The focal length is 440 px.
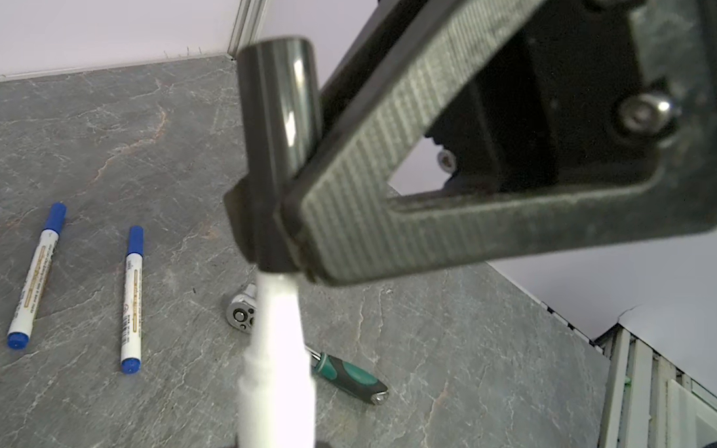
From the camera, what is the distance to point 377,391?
380mm

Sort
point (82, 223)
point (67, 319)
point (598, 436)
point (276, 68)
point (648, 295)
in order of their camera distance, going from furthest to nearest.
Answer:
point (648, 295) > point (598, 436) > point (82, 223) > point (67, 319) > point (276, 68)

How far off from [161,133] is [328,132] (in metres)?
0.51

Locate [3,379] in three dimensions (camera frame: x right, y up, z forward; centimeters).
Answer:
(-23.5, -9.8, 25.2)

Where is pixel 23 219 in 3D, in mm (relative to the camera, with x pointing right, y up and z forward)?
(-295, 3, 337)

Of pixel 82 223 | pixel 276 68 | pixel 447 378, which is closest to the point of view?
pixel 276 68

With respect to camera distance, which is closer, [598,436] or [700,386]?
[598,436]

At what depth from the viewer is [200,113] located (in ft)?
1.90

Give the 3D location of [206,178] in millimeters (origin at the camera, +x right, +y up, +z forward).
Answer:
(-178, 50, 491)

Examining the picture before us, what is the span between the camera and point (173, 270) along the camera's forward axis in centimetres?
38.2

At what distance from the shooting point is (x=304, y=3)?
0.73m

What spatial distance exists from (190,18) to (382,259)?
0.73m

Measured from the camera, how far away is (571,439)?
480mm

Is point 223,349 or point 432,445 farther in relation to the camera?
point 432,445

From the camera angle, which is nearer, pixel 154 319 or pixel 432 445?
pixel 154 319

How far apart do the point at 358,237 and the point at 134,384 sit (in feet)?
0.98

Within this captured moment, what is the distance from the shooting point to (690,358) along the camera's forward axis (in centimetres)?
66.5

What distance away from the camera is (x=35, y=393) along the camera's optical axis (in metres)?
0.26

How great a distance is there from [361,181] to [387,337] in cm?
40.4

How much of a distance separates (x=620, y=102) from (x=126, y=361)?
316 mm

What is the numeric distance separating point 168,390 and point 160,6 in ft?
1.78

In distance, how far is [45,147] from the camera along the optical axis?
0.41 m

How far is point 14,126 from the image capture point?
0.40 metres
